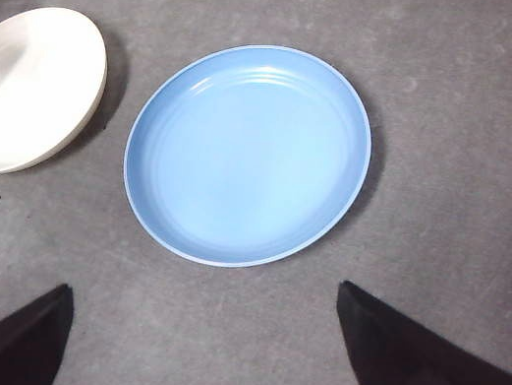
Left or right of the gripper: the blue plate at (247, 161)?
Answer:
right
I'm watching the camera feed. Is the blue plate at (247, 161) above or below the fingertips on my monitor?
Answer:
above
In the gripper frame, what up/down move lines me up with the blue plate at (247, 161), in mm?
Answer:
down 40 millimeters
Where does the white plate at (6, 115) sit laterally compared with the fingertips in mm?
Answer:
left 209 millimeters
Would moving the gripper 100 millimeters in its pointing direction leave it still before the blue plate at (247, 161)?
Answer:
yes
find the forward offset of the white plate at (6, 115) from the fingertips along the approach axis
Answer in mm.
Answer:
361 millimeters
